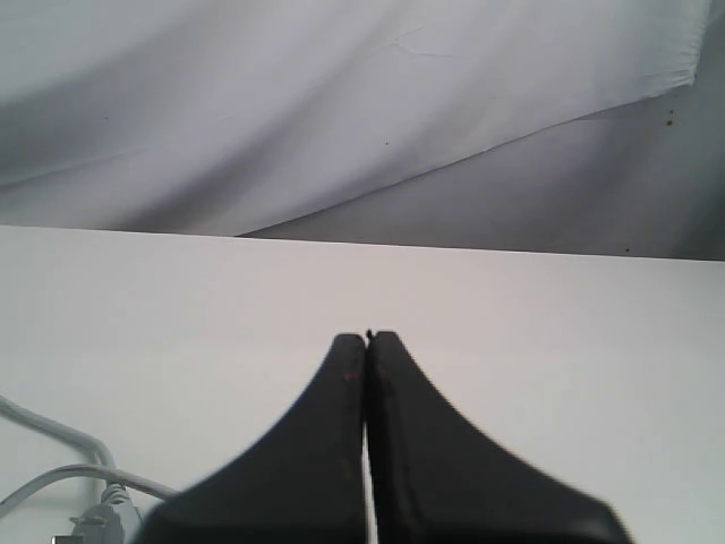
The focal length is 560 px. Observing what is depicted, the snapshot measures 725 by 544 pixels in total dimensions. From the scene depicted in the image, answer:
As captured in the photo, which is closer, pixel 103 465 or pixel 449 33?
pixel 103 465

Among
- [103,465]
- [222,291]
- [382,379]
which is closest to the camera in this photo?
[382,379]

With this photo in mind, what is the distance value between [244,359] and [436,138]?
0.534m

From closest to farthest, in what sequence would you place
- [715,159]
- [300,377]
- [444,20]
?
[300,377], [444,20], [715,159]

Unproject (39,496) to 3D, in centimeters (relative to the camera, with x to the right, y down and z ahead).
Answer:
(-19.1, 14.8, 33.4)

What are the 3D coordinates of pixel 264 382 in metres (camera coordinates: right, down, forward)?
(-0.077, 0.108, 0.447)

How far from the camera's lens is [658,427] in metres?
0.438

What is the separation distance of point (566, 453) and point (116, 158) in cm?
66.8

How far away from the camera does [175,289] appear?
56.5 cm

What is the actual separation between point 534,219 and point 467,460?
964 mm

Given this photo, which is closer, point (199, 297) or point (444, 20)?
point (199, 297)

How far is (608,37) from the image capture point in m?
0.878

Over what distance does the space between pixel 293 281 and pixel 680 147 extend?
77.6 centimetres

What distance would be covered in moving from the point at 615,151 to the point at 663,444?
664mm

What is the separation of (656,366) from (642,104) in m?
0.588

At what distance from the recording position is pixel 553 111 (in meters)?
0.908

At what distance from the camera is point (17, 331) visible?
1.578 ft

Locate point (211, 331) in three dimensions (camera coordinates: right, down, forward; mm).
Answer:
(-135, 76, 505)

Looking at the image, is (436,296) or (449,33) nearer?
(436,296)

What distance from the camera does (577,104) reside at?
35.98 inches

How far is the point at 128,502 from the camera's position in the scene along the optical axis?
310 millimetres

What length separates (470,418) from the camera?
429 millimetres

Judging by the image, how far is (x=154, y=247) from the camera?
647mm
